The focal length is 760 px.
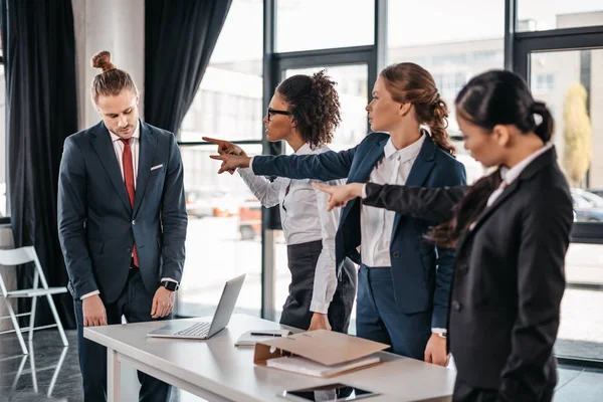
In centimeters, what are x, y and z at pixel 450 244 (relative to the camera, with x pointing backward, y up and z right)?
(-172, -10, 34)

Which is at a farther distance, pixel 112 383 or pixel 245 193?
pixel 245 193

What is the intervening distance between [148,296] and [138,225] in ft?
0.88

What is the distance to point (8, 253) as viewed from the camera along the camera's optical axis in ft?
18.8

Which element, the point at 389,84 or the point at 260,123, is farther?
the point at 260,123

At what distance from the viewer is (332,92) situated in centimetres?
288

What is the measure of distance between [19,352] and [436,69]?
3539mm

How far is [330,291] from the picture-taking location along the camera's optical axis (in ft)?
8.50

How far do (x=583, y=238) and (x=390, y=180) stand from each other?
3018 millimetres

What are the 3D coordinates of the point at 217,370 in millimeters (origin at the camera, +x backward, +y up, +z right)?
(-1965, -440, -218)

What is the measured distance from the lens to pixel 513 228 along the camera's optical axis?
4.79ft

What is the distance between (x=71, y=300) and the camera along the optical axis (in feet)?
20.2

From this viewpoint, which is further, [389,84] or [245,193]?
[245,193]

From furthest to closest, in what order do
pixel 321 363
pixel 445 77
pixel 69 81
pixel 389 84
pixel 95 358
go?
1. pixel 69 81
2. pixel 445 77
3. pixel 95 358
4. pixel 389 84
5. pixel 321 363

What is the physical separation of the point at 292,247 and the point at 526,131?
4.76 ft

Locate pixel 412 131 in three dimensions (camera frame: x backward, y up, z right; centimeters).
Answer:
(-227, 21, 33)

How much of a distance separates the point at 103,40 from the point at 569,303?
4.04 meters

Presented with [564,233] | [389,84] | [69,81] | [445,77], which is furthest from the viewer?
[69,81]

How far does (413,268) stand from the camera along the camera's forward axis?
2.14 metres

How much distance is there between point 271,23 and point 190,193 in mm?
1591

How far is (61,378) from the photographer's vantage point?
455 centimetres

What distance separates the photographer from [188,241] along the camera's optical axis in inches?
255

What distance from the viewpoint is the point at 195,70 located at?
6.07 m
